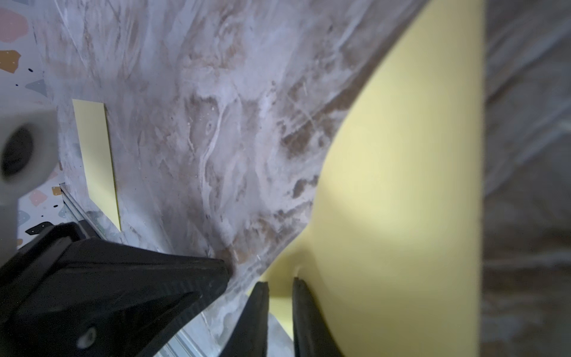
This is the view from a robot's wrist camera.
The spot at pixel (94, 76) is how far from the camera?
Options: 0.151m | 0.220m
0.220m
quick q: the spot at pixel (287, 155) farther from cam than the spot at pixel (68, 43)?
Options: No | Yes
No
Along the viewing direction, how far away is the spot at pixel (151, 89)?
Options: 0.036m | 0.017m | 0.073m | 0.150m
0.150m
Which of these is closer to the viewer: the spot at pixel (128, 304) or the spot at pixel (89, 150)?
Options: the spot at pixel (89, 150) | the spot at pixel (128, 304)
the spot at pixel (128, 304)
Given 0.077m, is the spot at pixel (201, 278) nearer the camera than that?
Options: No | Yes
No
